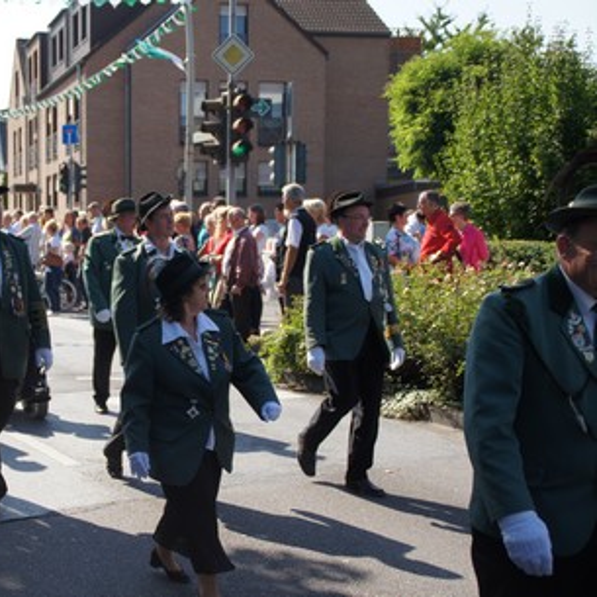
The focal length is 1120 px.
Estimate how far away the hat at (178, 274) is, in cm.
495.9
